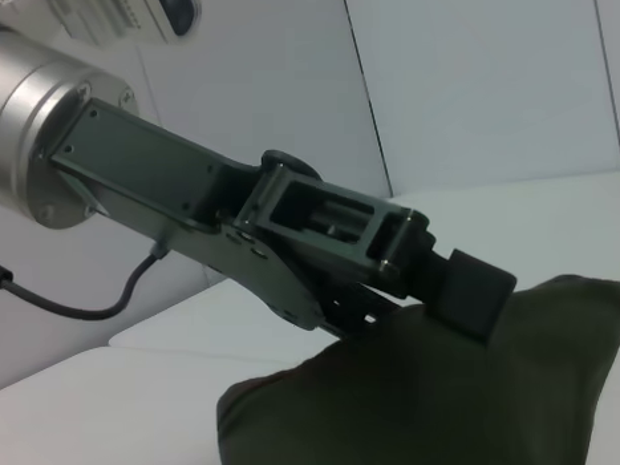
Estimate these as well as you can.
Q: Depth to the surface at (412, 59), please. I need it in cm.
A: Looks like 121.5 cm.
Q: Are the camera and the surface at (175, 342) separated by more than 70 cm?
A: Yes.
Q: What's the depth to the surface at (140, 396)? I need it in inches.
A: Somewhere near 29.1 in.
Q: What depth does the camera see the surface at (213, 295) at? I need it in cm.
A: Looks like 103.3 cm.
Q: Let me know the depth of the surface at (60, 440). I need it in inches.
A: Looks like 27.1 in.
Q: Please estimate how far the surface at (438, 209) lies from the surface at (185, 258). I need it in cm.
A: Straight line: 36.1 cm.
